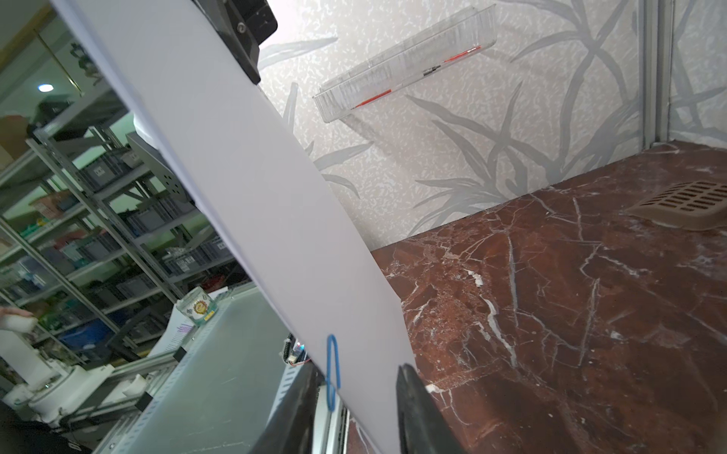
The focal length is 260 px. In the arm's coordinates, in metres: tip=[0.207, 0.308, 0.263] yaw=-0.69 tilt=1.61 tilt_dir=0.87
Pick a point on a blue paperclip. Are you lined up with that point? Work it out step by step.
Blue paperclip: at (331, 338)
Spot straight below the gripper: (365, 388)
Error right in the picture ≈ -0.007 m
Error up in the picture ≈ 0.011 m
Picture right, in the arm's axes = (cos(yaw), sin(yaw)) = (cos(-0.69), sin(-0.69)) = (0.771, -0.637)
Picture up, in the arm's axes = (-sin(yaw), cos(yaw)) = (0.637, 0.771)
Move = error right × picture right + error up × picture up = -0.007 × (0.771, -0.637) + 0.011 × (0.637, 0.771) = (0.002, 0.013) m
Target = tip + move = (0.207, 0.308) + (0.002, 0.013) = (0.209, 0.321) m
Length of the move = √(0.002² + 0.013²) = 0.013 m
Lined up (within 0.02 m)? 0.013 < 0.02, so yes
